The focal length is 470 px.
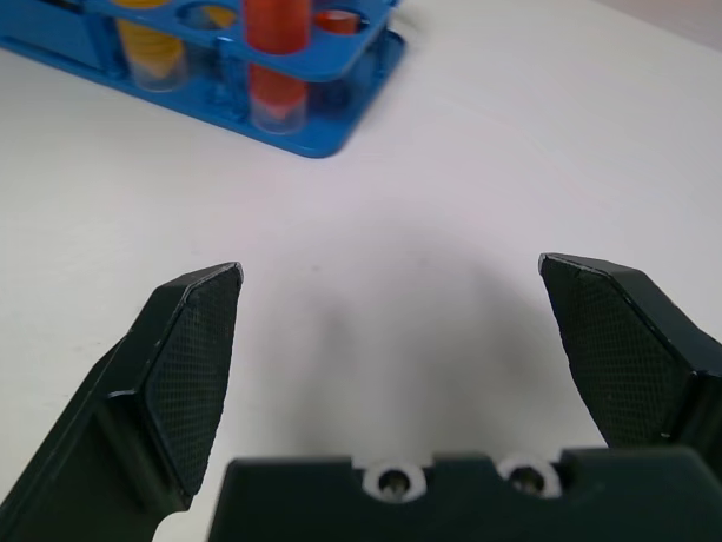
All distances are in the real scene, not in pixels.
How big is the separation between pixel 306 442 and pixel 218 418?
60mm

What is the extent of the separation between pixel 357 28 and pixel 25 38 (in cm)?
16.3

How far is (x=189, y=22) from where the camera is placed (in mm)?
198

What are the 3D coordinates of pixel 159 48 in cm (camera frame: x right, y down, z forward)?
(-9.2, -10.2, 20.9)

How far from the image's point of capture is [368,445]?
0.461 ft

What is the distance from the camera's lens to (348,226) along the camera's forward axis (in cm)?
19.3

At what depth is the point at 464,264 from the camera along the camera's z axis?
185 mm

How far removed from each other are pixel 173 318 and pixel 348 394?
0.09 meters

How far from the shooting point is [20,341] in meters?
0.15

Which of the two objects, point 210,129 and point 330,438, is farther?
point 210,129

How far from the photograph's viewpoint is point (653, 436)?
0.219 feet

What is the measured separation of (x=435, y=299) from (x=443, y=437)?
0.167 feet

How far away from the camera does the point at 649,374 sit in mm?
68

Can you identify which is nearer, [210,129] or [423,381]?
[423,381]

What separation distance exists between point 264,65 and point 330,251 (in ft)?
0.26

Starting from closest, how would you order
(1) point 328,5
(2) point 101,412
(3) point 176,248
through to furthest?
(2) point 101,412, (3) point 176,248, (1) point 328,5

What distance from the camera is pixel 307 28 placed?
0.618 ft

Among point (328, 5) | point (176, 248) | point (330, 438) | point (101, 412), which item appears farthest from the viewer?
point (328, 5)

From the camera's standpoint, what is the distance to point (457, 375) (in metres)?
0.16

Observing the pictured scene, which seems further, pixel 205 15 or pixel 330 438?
pixel 205 15

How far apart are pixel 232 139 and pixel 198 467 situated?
0.17m

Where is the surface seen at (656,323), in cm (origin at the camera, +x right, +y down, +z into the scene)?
(4.3, 0.8, 6.8)

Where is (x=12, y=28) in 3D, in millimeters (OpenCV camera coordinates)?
(-169, -118, 220)
